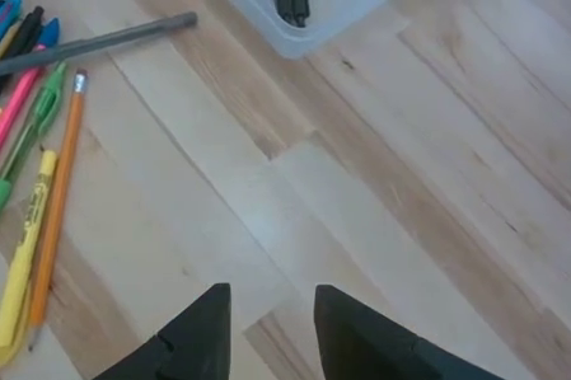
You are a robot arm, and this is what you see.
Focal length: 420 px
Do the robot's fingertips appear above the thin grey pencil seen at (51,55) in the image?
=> no
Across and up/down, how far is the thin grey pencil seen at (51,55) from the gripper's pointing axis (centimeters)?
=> 13.8 cm left, 6.8 cm up
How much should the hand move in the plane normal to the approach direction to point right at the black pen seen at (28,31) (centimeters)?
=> 15.9 cm left, 8.5 cm up
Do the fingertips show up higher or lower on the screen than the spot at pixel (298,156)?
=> lower
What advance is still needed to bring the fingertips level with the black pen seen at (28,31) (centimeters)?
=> 23.0 cm
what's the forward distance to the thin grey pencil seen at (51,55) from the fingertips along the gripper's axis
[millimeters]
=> 213 mm
